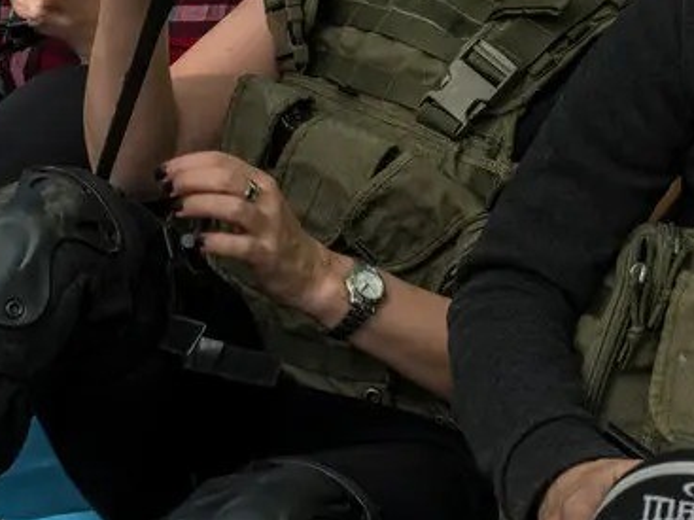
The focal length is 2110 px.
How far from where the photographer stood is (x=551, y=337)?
2.22 m

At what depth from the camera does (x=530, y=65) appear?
260 centimetres

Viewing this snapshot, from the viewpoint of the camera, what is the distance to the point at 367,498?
89.6 inches

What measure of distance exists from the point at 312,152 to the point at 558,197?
49 cm

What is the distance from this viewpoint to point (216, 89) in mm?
2885

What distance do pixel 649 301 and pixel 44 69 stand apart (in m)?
1.42

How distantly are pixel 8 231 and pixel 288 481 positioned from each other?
403mm

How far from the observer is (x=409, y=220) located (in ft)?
8.51

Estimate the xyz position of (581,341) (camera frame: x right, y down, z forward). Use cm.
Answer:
(25, 9, 225)

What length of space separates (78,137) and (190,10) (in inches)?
15.1

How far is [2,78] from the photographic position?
336 centimetres

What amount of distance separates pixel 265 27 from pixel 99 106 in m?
0.25

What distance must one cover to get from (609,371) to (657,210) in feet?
0.65

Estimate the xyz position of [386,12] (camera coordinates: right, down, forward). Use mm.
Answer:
(51, -319, 2710)

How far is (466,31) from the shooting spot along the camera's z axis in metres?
2.66

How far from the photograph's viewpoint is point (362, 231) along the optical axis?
2.61 m

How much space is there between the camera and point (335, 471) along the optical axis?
229cm

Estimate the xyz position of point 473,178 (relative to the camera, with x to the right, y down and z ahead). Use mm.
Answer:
(155, -100, 2584)
